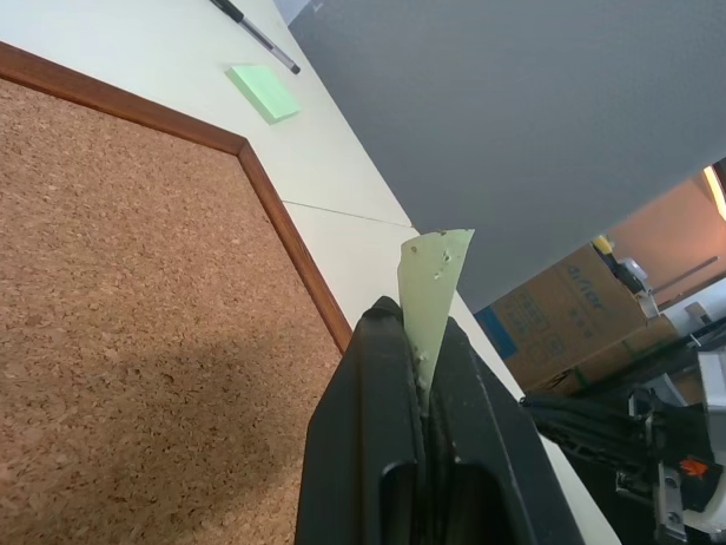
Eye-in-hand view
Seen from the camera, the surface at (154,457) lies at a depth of 5.2 inches.
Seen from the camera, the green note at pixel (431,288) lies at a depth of 3.1 inches.
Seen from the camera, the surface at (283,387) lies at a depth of 7.6 inches.
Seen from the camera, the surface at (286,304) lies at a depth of 9.2 inches.
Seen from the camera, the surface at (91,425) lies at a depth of 4.9 inches.
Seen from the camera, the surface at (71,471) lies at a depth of 4.5 inches.
